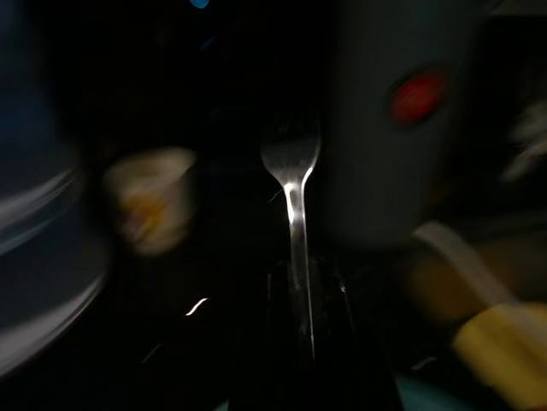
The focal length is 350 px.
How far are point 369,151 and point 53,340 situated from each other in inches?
11.93

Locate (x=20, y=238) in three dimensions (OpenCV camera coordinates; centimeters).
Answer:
(-16.9, 2.1, 22.5)

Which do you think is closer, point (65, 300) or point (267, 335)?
point (267, 335)

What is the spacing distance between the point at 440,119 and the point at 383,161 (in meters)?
0.060

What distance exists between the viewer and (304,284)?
0.300ft

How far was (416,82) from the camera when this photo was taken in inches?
11.20

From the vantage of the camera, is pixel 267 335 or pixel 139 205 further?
pixel 139 205

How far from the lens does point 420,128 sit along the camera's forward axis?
0.996ft

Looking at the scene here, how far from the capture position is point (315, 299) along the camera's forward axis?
0.283 feet

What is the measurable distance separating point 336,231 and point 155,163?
0.689 feet

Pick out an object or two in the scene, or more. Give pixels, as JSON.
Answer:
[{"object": "fork", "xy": [291, 170]}]

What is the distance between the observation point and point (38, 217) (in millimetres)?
234

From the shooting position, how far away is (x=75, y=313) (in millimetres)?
270

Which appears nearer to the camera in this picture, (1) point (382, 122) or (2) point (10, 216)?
(2) point (10, 216)

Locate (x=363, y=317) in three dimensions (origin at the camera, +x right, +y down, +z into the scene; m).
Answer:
(0.020, 0.025, 0.077)

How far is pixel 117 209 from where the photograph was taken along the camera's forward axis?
32.4 cm

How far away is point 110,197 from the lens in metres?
0.322

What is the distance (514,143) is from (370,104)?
0.947ft
